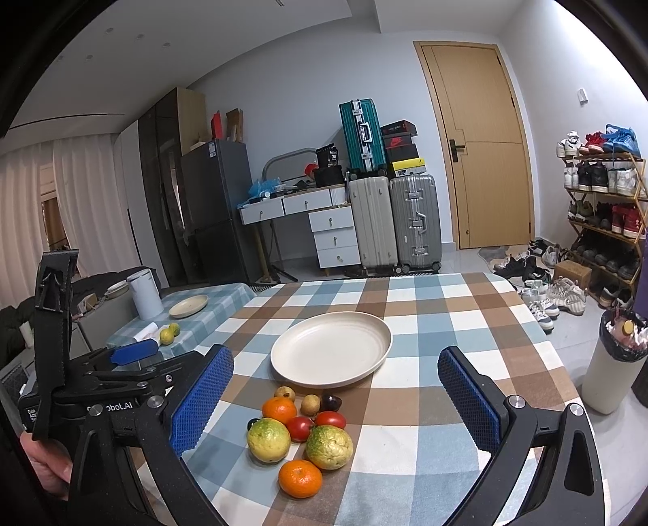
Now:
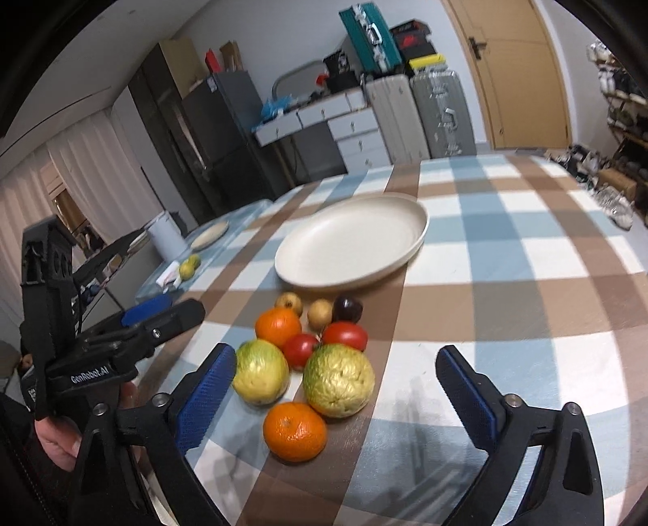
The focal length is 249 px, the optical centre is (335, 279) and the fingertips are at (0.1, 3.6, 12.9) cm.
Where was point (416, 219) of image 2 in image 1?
[382, 337]
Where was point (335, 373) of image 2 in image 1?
[331, 441]
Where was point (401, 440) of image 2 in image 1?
[371, 484]
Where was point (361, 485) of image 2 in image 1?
[346, 512]
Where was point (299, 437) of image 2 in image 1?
[307, 480]
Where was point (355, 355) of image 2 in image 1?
[342, 432]
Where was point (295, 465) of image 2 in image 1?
[301, 500]
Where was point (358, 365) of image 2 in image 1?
[345, 437]
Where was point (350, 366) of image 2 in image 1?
[340, 438]
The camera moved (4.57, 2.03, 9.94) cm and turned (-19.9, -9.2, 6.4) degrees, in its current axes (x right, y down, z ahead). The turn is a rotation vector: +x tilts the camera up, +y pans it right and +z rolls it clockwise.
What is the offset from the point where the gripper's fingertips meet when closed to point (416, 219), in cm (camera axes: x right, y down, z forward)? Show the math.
Match in image 1: (382, 337)
Lens distortion: too large to triangulate
Depth by eye: about 30.5 cm
Right of the camera: about 10.5 cm
Down from the camera: about -7.7 cm
Offset = (right, down, depth) - fingertips = (10.5, -7.7, 30.5) - (0.1, 3.6, 12.9) = (10.4, -11.3, 17.6) cm
Would closing now pinch that exact spot? no
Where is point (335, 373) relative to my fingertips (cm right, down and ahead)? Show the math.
Match in image 1: (331, 441)
Lens distortion: noticeable, but triangulation still works here
Corrected for the turn = (331, 441) rotated by (19.9, 9.2, -6.4) degrees = (381, 336)
Parallax in x = 381 - 335 = 46 px
Pixels from centre = 381 - 335 = 46 px
Depth = (focal length * move right - pixels from centre * move ahead) / parallax = (249 * 4.57 - 46 * 9.94) / 46 = (1137.93 - 457.24) / 46 = 680.69 / 46 = 14.8 cm
Right of the camera: about 0.0 cm
Down from the camera: about 5.9 cm
Offset = (right, down, depth) - fingertips = (0.0, 5.9, 14.8) - (0.1, 3.6, 12.9) = (-0.1, 2.3, 1.9) cm
Would closing now pinch that exact spot? no
